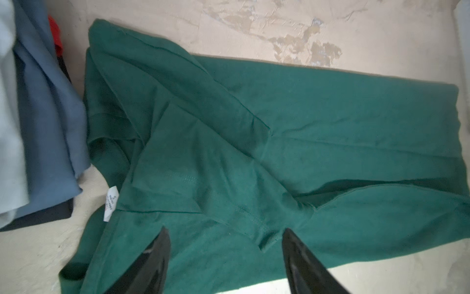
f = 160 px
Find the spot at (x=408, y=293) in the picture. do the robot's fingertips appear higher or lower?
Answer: higher
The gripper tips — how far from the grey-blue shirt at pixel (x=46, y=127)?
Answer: 18.2 centimetres
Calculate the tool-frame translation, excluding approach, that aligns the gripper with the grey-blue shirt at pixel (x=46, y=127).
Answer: left by 16.1 centimetres and up by 3.2 centimetres
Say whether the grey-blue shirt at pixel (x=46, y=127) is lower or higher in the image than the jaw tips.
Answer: higher
